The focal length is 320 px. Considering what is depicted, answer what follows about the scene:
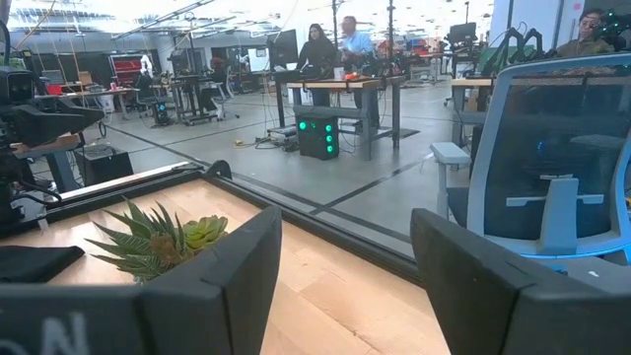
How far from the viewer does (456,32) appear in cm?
416.4

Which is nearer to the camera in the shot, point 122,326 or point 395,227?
point 122,326

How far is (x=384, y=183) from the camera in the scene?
9.058 feet

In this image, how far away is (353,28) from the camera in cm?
360.5

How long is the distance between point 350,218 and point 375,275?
6.170 ft

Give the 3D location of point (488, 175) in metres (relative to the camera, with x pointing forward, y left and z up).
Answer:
(1.069, -0.585, 0.006)

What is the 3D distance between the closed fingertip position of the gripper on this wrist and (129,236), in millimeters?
277

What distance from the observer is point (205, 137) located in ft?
14.71

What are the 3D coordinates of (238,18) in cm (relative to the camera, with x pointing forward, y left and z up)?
(442.7, 106.9, 221.0)

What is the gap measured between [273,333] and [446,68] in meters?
5.05

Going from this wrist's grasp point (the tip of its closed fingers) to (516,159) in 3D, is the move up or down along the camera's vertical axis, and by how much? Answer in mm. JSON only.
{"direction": "up", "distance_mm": 76}

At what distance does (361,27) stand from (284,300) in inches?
149.40

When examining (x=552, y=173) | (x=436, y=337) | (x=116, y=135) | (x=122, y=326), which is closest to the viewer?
(x=122, y=326)

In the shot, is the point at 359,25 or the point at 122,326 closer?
the point at 122,326

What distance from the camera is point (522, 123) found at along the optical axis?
0.99 m

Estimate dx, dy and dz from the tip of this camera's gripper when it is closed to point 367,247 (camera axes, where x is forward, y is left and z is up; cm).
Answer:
(30.3, -5.7, -7.2)

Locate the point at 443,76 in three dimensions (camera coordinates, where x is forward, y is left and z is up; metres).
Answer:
(4.703, -1.900, 1.485)

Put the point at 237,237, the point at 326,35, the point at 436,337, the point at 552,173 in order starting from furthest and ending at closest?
the point at 326,35 → the point at 552,173 → the point at 436,337 → the point at 237,237

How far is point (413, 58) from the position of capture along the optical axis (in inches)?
164.82

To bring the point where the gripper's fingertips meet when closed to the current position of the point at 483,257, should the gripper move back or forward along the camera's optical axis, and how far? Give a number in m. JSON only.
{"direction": "back", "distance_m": 0.038}

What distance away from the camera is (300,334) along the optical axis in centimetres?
30.3

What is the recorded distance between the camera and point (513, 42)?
10.251 feet

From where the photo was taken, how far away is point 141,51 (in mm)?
4362

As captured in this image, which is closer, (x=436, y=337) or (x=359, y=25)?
(x=436, y=337)

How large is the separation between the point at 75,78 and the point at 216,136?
184.0 centimetres

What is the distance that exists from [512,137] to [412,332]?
36.89 inches

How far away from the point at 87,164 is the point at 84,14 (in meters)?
2.97
